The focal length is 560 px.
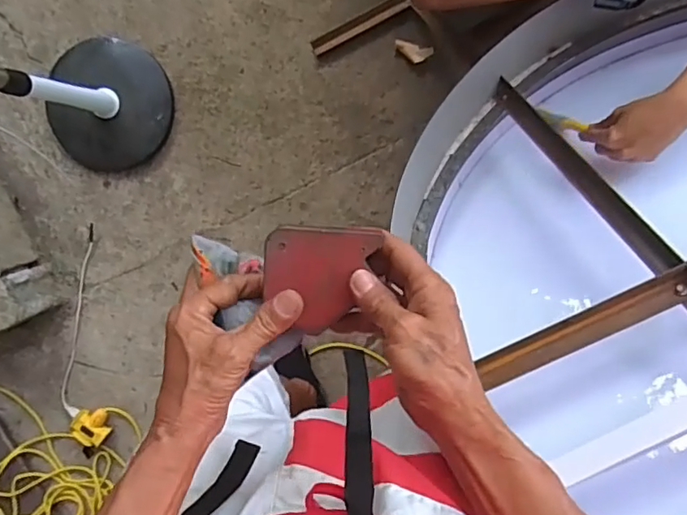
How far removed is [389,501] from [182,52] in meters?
1.034

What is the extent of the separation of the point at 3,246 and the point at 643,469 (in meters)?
1.276

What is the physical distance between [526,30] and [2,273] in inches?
42.31

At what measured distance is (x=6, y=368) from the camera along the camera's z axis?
1.318 metres

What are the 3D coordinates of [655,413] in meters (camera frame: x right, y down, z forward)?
(0.293, 0.146, 0.532)

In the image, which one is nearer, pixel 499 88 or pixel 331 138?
pixel 499 88

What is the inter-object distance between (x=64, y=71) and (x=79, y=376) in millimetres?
692

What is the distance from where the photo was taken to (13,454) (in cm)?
131.6

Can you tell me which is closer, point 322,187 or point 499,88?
point 499,88

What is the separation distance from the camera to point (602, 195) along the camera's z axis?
68.5 cm

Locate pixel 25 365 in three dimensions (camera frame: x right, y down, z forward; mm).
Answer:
(-741, 251, 1301)

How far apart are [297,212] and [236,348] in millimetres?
857

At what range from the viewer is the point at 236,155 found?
122.5 cm

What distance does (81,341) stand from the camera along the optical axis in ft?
4.255

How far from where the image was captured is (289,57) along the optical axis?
1183 mm

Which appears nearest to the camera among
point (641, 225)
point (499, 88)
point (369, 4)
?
point (641, 225)

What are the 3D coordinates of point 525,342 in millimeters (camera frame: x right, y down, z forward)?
(200, 93, 619)

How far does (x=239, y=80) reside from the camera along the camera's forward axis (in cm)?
119.7

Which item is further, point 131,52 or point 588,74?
point 131,52

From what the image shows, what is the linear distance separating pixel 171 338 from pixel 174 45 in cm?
97.3

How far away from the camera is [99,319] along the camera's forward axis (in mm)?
1288

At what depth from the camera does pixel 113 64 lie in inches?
47.34

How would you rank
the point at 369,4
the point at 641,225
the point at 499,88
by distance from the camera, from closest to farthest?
the point at 641,225 → the point at 499,88 → the point at 369,4
